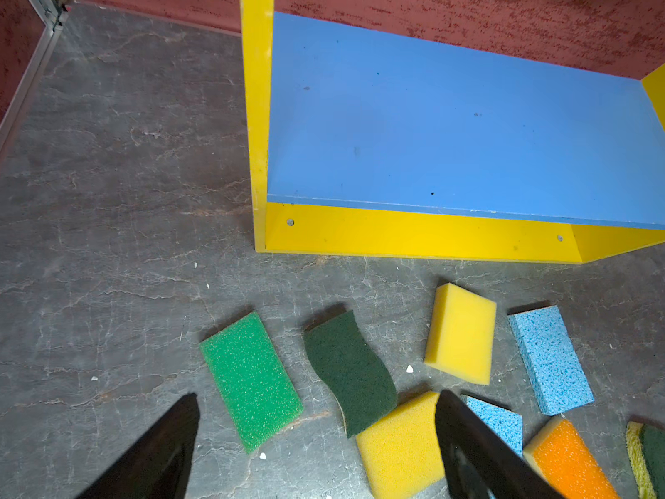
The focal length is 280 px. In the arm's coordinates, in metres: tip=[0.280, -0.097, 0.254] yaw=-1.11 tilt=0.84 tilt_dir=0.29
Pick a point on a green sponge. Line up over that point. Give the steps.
Green sponge: pixel (254, 385)
Spot straight below the gripper: (277, 374)
Offset right in the image ≈ -0.024 m
Offset up in the image ≈ -0.009 m
Image right, in the arm's axes = (cos(yaw), sin(yaw)) = (cos(-1.11), sin(-1.11)) = (0.445, -0.896)
Image up, in the arm's axes = (-sin(yaw), cos(yaw)) = (0.896, 0.445)
Move = offset right × image right + offset up × image up = -0.024 × (0.445, -0.896) + (-0.009) × (0.896, 0.445) = (-0.019, 0.017) m
New position = tip + move = (0.280, -0.097) + (-0.019, 0.017) = (0.261, -0.080) m
Length of the move = √((-0.019)² + 0.017²) = 0.025 m
Already lined up (within 0.02 m)? 0.025 ≥ 0.02, so no
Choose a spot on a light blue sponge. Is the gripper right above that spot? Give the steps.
Light blue sponge: pixel (562, 390)
Spot straight below the gripper: (277, 374)
Offset right in the image ≈ 0.370 m
Offset up in the image ≈ -0.022 m
Image right, in the arm's axes = (cos(yaw), sin(yaw)) = (cos(-1.11), sin(-1.11)) = (0.445, -0.896)
Image up, in the arm's axes = (-sin(yaw), cos(yaw)) = (0.896, 0.445)
Move = offset right × image right + offset up × image up = 0.370 × (0.445, -0.896) + (-0.022) × (0.896, 0.445) = (0.145, -0.341) m
New position = tip + move = (0.280, -0.097) + (0.145, -0.341) = (0.425, -0.438) m
Length of the move = √(0.145² + (-0.341)²) = 0.371 m
Lined up (within 0.02 m)? 0.371 ≥ 0.02, so no
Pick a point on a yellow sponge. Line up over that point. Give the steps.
Yellow sponge: pixel (462, 323)
Spot straight below the gripper: (277, 374)
Offset right in the image ≈ 0.225 m
Offset up in the image ≈ 0.053 m
Image right, in the arm's axes = (cos(yaw), sin(yaw)) = (cos(-1.11), sin(-1.11)) = (0.445, -0.896)
Image up, in the arm's axes = (-sin(yaw), cos(yaw)) = (0.896, 0.445)
Move = offset right × image right + offset up × image up = 0.225 × (0.445, -0.896) + 0.053 × (0.896, 0.445) = (0.148, -0.178) m
New position = tip + move = (0.280, -0.097) + (0.148, -0.178) = (0.428, -0.275) m
Length of the move = √(0.148² + (-0.178)²) = 0.231 m
Already lined up (within 0.02 m)? 0.231 ≥ 0.02, so no
